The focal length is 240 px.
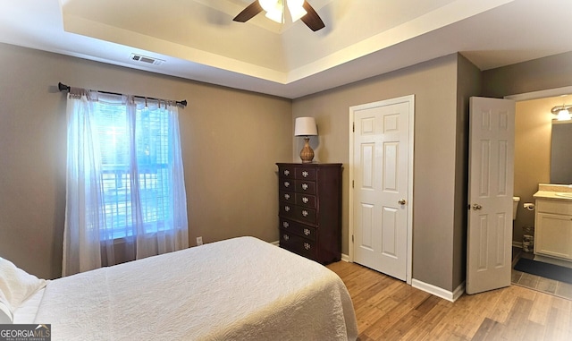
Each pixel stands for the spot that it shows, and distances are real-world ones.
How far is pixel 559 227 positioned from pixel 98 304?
4.75m

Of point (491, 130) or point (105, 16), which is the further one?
point (491, 130)

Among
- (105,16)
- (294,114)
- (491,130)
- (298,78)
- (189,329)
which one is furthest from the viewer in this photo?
(294,114)

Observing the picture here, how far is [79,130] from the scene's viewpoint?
7.54ft

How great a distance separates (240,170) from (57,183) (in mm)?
1927

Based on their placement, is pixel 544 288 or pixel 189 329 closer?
pixel 189 329

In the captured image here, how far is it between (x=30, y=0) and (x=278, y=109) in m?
2.76

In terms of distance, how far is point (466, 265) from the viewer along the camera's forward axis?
2.50 m

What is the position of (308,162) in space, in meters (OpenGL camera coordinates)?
(0.32, 0.11, -3.41)

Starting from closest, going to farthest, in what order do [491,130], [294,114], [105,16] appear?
[105,16]
[491,130]
[294,114]

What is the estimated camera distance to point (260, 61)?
294cm

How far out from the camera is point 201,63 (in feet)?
8.35

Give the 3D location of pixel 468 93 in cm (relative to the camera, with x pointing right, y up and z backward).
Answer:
(184, 78, -246)

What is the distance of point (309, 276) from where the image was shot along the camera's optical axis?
155cm

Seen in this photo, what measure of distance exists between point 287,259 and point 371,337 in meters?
0.90

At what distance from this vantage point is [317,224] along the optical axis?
310 cm

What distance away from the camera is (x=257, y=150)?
3.66m

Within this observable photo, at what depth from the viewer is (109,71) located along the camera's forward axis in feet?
8.30

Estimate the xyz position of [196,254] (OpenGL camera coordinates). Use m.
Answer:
(-0.70, -0.66, -1.91)

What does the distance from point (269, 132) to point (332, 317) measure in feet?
9.08

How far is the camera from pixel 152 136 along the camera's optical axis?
2729 mm

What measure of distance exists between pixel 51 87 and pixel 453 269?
4173 mm

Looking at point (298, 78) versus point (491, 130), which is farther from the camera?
point (298, 78)
